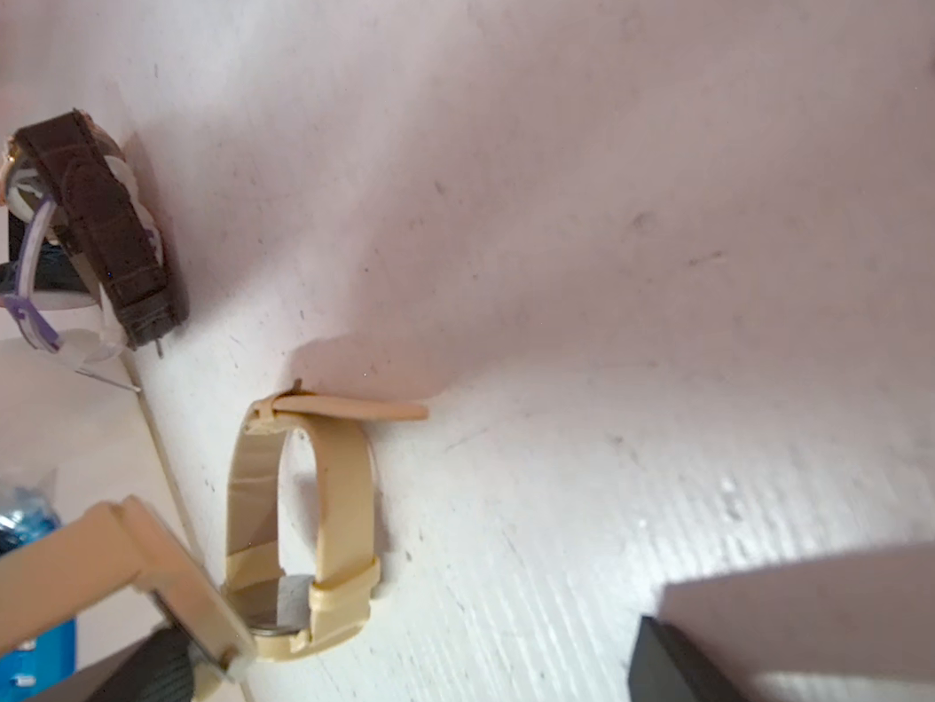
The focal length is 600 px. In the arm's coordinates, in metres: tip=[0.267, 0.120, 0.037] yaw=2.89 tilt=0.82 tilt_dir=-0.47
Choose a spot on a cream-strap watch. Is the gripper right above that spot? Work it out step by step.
Cream-strap watch: pixel (297, 622)
Where the gripper would land: (535, 572)
Offset right in the picture: about -0.053 m
Offset up in the picture: about -0.032 m
Picture right, in the arm's axes = (cos(yaw), sin(yaw)) = (cos(2.89), sin(2.89)) = (-0.969, 0.249)
Picture up, in the arm's axes = (-sin(yaw), cos(yaw)) = (-0.249, -0.969)
Move = offset right * picture right + offset up * picture up = -0.053 * (-0.969, 0.249) + (-0.032) * (-0.249, -0.969) = (0.059, 0.018) m
Goal = tip + move = (0.267, 0.120) + (0.059, 0.018) = (0.326, 0.138) m
Length of the move = sqrt(0.059^2 + 0.018^2) = 0.062 m
Lined up (within 0.02 m)? 0.062 >= 0.02, so no
